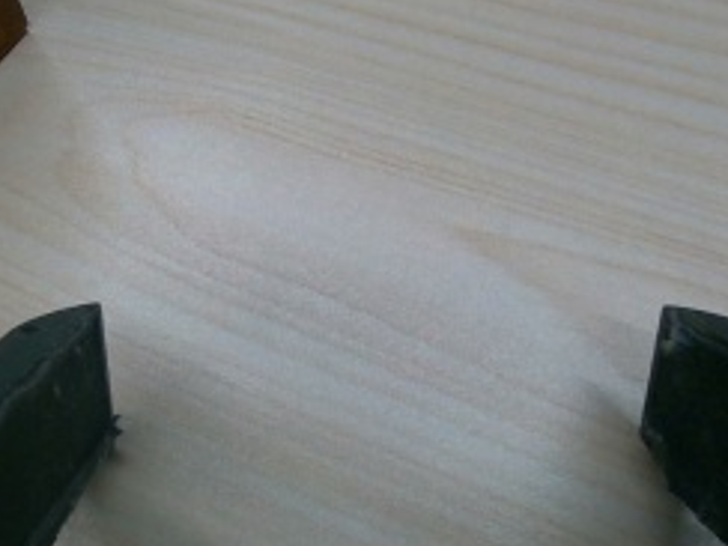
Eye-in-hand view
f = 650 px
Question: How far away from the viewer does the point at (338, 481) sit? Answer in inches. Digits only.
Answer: 3.8

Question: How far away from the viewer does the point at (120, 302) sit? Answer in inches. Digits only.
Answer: 4.3

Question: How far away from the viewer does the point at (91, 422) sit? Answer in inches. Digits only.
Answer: 3.1

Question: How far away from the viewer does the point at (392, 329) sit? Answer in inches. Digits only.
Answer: 4.3

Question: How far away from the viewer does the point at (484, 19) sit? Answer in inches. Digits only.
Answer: 5.9

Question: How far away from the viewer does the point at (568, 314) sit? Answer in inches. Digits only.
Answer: 4.4

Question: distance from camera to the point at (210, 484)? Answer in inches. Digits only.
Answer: 3.7

